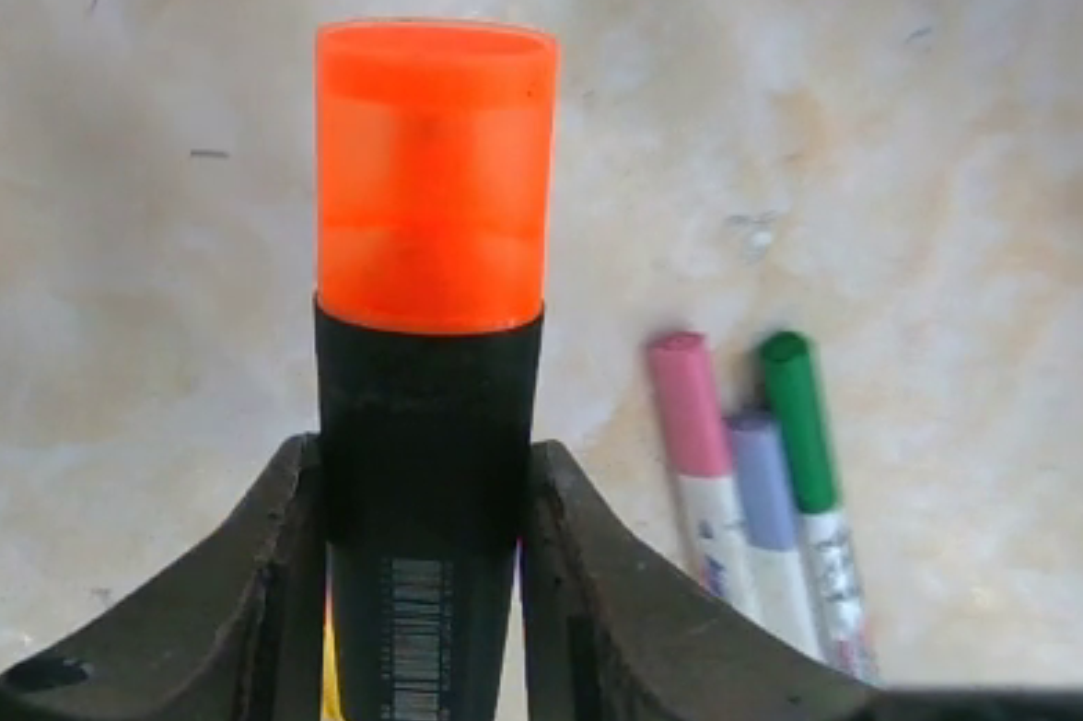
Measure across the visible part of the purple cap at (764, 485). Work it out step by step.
Actual size: about 3.2 cm
Endpoints: (750, 412), (776, 548)
Size in the image = sqrt((776 - 750)^2 + (548 - 412)^2) = 138 px
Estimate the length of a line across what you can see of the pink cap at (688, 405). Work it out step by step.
Actual size: about 3.2 cm
Endpoints: (674, 335), (704, 476)
Size in the image = sqrt((704 - 674)^2 + (476 - 335)^2) = 144 px
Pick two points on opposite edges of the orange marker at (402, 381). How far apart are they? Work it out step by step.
Actual size: about 2.5 cm
Endpoints: (321, 381), (534, 381)
Size in the image = 534 - 321 = 213 px
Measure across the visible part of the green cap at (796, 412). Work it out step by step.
Actual size: about 4.2 cm
Endpoints: (781, 332), (816, 511)
Size in the image = sqrt((816 - 781)^2 + (511 - 332)^2) = 182 px
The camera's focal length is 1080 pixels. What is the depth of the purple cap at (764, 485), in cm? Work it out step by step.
Distance from the camera = focal length * actual size / size in the image = 1080 * 3.2 / 138 = 25.0 cm
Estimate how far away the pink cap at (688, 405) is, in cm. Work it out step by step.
Distance from the camera = focal length * actual size / size in the image = 1080 * 3.2 / 144 = 24.0 cm
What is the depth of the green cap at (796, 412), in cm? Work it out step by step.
Distance from the camera = focal length * actual size / size in the image = 1080 * 4.2 / 182 = 24.9 cm
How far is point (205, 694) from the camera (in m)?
0.07
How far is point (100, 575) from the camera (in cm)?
21.2
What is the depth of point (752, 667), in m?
0.07
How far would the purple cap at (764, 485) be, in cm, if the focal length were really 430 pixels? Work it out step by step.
Distance from the camera = focal length * actual size / size in the image = 430 * 3.2 / 138 = 10.0 cm
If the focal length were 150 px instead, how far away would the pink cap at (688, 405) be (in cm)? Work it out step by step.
Distance from the camera = focal length * actual size / size in the image = 150 * 3.2 / 144 = 3.3 cm
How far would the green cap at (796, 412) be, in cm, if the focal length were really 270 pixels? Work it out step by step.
Distance from the camera = focal length * actual size / size in the image = 270 * 4.2 / 182 = 6.2 cm
